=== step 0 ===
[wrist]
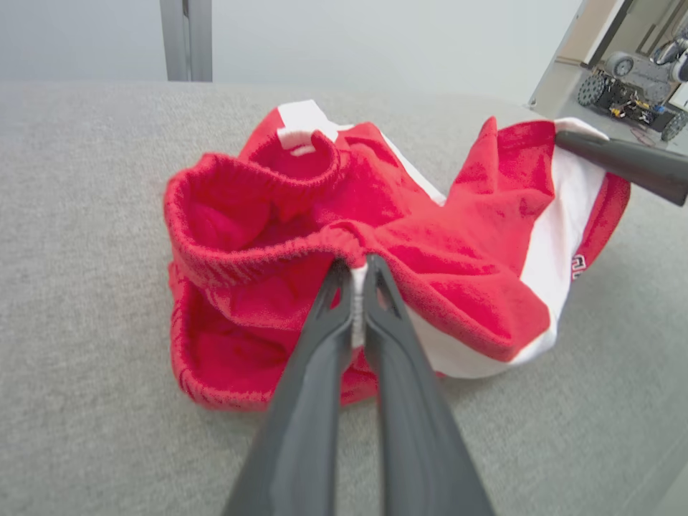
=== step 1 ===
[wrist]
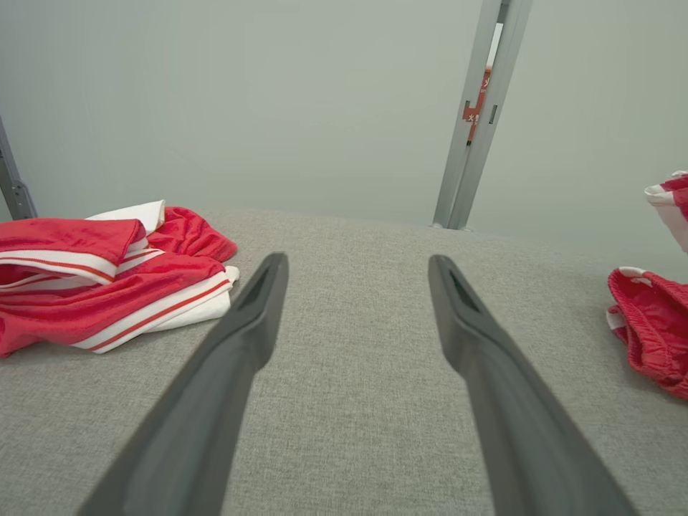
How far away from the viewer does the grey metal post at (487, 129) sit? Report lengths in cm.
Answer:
About 66.6 centimetres.
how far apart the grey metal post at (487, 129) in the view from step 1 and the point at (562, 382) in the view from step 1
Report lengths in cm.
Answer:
About 54.9 centimetres.
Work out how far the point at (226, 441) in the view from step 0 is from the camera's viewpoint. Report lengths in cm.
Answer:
About 13.4 centimetres.
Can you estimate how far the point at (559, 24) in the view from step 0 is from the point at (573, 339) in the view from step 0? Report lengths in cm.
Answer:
About 106.5 centimetres.
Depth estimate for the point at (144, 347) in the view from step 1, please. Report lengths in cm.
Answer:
About 25.0 centimetres.
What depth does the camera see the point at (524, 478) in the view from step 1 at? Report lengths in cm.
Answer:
About 5.3 centimetres.
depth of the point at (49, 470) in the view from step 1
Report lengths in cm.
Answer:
About 18.1 centimetres.
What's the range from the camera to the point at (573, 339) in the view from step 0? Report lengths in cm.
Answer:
About 21.7 centimetres.
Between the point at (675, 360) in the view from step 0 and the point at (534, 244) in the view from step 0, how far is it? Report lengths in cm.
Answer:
About 14.7 centimetres.
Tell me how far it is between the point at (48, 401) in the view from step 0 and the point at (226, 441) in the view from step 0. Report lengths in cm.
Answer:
About 6.7 centimetres.
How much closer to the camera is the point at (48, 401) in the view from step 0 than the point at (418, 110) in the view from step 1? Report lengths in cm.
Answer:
53.0 centimetres.
